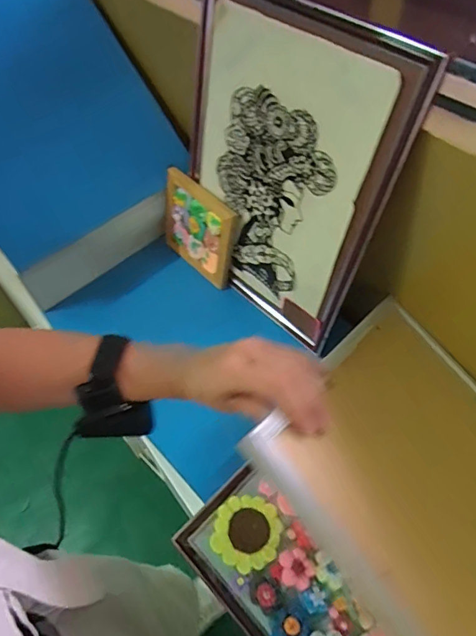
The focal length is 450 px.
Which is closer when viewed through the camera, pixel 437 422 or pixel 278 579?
pixel 278 579

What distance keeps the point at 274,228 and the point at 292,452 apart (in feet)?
1.05

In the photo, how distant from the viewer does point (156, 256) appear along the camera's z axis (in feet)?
2.65

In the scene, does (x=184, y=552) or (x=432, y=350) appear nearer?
(x=184, y=552)

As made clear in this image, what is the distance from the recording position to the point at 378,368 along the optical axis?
64.7 centimetres

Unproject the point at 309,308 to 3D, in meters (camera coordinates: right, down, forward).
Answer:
(0.102, -0.014, 0.646)

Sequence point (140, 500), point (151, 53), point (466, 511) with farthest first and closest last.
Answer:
point (140, 500)
point (151, 53)
point (466, 511)

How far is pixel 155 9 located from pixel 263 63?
0.28 m

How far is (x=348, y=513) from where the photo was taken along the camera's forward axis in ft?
2.11

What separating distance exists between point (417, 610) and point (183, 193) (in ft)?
2.14

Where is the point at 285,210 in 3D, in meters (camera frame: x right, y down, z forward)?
(0.064, -0.145, 0.603)

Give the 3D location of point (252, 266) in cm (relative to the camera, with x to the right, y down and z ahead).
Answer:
(2.3, -8.2, 70.9)

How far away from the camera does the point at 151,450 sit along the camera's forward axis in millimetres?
1312

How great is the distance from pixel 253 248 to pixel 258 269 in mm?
34

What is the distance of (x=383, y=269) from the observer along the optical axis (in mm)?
581

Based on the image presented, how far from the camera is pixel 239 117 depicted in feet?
1.90

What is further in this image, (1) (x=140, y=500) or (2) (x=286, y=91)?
(1) (x=140, y=500)

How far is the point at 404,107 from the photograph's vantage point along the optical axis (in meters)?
0.42

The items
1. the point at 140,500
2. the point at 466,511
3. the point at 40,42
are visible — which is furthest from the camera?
the point at 140,500

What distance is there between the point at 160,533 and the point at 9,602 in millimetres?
1149

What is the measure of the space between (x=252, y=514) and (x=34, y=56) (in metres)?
0.93

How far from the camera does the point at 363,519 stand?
0.64 metres

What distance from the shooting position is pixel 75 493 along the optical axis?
128.2 centimetres
